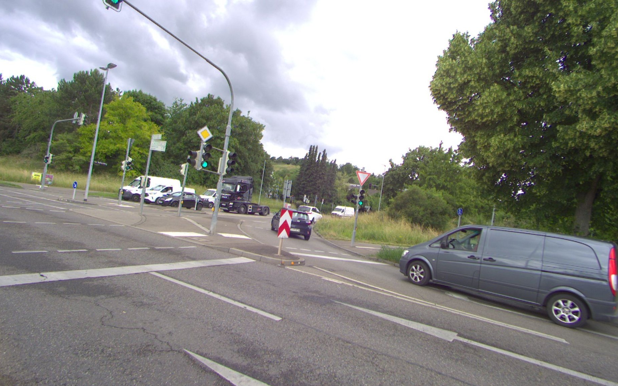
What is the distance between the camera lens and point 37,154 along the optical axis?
45.0 m

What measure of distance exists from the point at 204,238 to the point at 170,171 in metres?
45.9

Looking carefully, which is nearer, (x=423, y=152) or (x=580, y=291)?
(x=580, y=291)

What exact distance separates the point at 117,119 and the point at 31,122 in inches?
642

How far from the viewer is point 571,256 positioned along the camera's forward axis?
268 inches

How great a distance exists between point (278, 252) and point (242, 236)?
415 centimetres

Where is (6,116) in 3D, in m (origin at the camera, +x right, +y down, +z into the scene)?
(-49.43, -11.94, 54.03)

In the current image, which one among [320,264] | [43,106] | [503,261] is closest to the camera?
[503,261]

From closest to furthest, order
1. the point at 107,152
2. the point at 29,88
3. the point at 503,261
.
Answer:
1. the point at 503,261
2. the point at 107,152
3. the point at 29,88

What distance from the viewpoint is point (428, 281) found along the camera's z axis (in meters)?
8.65

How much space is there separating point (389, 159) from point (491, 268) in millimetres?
38527

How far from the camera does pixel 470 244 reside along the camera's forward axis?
966cm

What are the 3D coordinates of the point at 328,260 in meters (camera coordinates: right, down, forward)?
(0.62, 2.14, 10.88)

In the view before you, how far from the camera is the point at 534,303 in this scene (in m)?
7.00

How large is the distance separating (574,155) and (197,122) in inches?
2306

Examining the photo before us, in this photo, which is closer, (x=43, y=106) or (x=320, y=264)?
(x=320, y=264)

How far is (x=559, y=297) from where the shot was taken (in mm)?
6945

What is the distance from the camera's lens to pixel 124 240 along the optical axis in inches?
340

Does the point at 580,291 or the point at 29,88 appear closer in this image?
the point at 580,291

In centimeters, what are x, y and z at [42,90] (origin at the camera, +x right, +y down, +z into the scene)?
(-4610, -1692, 5731)

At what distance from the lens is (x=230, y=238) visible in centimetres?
1199

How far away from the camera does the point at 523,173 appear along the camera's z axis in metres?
10.9

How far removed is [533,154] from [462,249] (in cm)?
411
